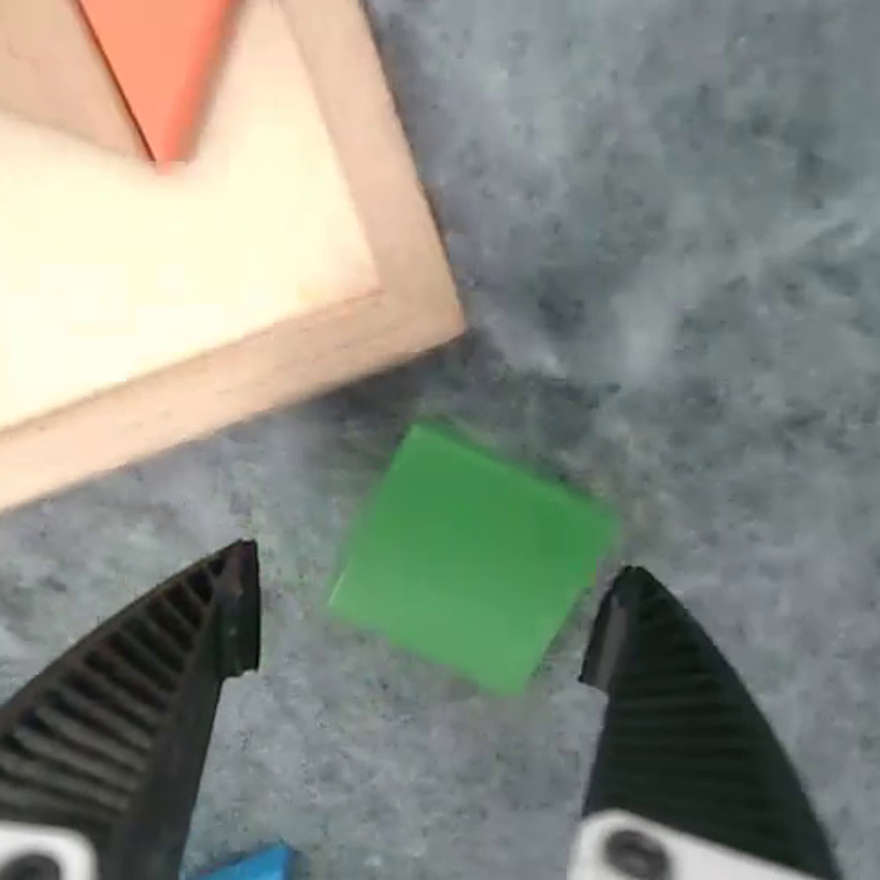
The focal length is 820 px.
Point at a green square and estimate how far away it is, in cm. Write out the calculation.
Position in the image: (470, 558)
Endpoints: (363, 507), (570, 609)
Size in the image = sqrt((570 - 363)^2 + (609 - 507)^2) = 231 px
Real size: about 3.7 cm
Depth = focal length * real size / size in the image = 820 * 3.7 / 231 = 13.1 cm
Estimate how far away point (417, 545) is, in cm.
13.1
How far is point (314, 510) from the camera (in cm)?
14.0
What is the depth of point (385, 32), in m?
0.120
